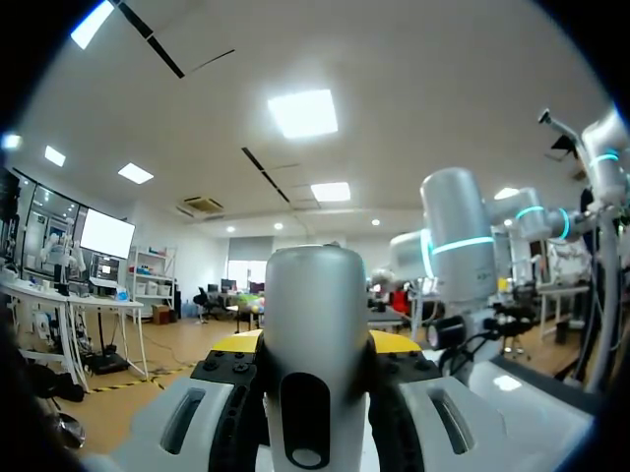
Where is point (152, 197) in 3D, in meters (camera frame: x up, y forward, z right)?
(0.971, 3.266, -3.538)

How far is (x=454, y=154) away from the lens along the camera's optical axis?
88.03 inches

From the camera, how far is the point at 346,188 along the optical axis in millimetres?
3434

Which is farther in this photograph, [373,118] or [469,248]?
[373,118]

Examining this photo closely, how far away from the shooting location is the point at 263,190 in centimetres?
347.7

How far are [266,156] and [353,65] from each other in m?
1.660

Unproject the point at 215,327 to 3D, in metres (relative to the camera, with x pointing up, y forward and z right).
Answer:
(-1.846, 3.858, -2.278)

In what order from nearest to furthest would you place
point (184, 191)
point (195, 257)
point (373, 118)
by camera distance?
point (373, 118), point (184, 191), point (195, 257)

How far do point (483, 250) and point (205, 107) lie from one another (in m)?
2.359

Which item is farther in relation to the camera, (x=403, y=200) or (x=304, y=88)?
(x=403, y=200)

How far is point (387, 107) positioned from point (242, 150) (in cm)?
180.5

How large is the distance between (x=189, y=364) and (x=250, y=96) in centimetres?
294.2

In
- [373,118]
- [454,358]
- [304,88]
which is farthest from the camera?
[373,118]

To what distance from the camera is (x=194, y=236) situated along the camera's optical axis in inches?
201.85

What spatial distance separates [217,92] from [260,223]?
3722 mm

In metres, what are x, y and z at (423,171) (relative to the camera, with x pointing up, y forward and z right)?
(1.092, 2.770, 1.581)

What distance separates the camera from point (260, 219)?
467.3 centimetres

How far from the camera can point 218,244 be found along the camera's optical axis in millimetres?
6033

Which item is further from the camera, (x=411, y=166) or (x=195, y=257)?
(x=195, y=257)

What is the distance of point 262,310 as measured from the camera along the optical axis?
2056mm

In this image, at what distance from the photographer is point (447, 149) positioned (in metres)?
2.181

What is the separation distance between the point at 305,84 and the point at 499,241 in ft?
16.412

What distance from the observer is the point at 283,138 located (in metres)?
2.195
